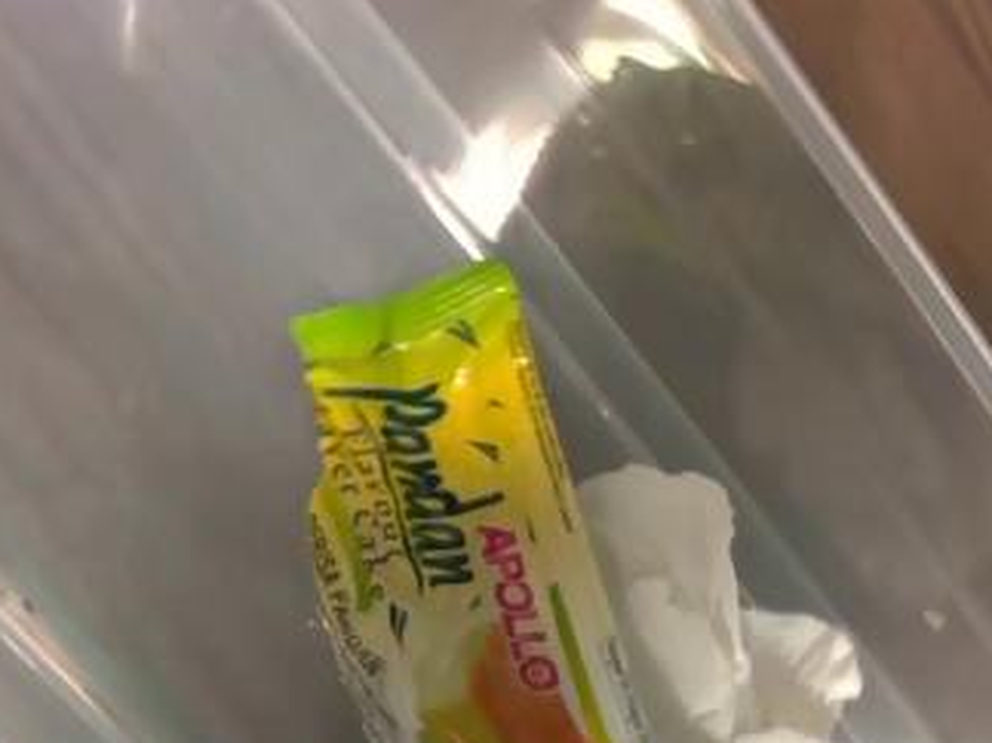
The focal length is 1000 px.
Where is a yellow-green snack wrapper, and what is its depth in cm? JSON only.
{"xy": [468, 609], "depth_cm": 16.7}
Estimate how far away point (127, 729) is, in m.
0.18
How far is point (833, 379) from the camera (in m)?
0.25
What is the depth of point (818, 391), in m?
0.24
